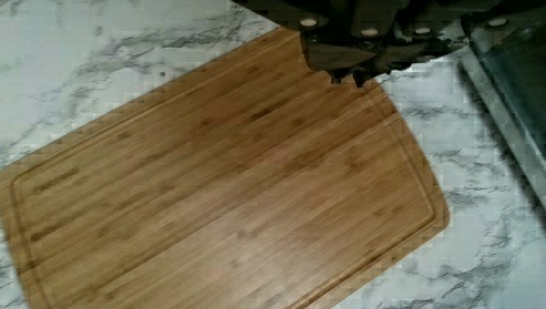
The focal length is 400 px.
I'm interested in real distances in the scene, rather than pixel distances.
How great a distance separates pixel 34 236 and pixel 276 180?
0.250 m

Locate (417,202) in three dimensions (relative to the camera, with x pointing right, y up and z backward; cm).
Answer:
(15.2, -5.7, -43.7)

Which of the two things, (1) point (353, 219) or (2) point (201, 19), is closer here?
(1) point (353, 219)

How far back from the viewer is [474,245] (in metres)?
0.447

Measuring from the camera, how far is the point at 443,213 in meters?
0.438

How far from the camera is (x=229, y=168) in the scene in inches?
16.73

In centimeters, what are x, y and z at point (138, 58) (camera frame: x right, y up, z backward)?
(-16.5, 10.8, -46.8)

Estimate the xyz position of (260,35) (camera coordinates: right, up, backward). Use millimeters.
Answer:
(-23, 141, -487)

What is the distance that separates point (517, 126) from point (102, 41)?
480 mm

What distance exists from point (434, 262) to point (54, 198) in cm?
41.0

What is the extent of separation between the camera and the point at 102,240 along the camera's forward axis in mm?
402

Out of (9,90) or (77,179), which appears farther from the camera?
(9,90)

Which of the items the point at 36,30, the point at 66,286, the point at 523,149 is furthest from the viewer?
the point at 36,30

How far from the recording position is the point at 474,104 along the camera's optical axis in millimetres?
482

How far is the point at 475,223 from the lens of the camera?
0.453 m

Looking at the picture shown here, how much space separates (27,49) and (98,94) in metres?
0.101

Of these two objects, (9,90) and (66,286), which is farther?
(9,90)

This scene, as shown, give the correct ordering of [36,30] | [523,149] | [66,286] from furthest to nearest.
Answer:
[36,30]
[523,149]
[66,286]

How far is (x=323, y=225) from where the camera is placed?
1.380 ft

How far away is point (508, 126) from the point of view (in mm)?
441

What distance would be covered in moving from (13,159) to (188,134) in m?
0.188

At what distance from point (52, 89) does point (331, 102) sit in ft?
1.037

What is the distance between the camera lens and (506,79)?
0.440 m
